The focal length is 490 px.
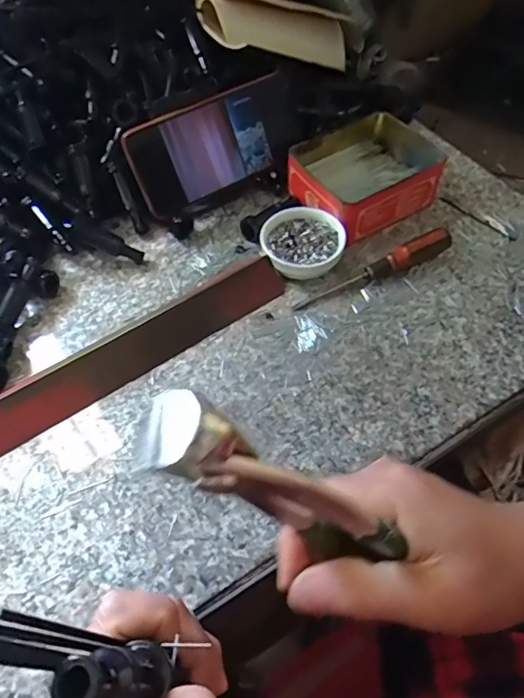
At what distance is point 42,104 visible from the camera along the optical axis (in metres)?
0.466

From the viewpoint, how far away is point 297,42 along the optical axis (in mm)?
567

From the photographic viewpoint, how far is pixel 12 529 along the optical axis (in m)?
0.327

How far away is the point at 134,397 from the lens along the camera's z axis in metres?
0.379

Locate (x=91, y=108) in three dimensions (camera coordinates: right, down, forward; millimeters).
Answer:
(-165, -233, 477)

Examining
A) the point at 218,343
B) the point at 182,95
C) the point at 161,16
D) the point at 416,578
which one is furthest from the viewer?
the point at 161,16

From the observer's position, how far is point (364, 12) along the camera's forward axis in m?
0.631

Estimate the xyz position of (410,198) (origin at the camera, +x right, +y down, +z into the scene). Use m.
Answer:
(0.139, -0.141, 0.463)

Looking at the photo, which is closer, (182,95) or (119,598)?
(119,598)

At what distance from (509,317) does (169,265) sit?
301mm

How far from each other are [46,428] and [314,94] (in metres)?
0.417

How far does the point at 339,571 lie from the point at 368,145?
0.465 meters

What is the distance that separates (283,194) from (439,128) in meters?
0.256

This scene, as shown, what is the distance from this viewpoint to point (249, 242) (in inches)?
18.30

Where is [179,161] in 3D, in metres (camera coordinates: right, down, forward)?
(-0.075, -0.170, 0.446)

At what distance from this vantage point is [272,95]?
1.526 ft

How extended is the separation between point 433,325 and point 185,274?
22.1cm

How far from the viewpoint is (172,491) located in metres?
0.337

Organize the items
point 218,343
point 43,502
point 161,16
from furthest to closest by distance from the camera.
point 161,16 > point 218,343 > point 43,502

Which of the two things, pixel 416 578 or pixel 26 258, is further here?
pixel 26 258

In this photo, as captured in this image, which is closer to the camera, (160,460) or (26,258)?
(160,460)

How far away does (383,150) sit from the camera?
53.1 centimetres

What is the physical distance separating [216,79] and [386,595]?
480mm
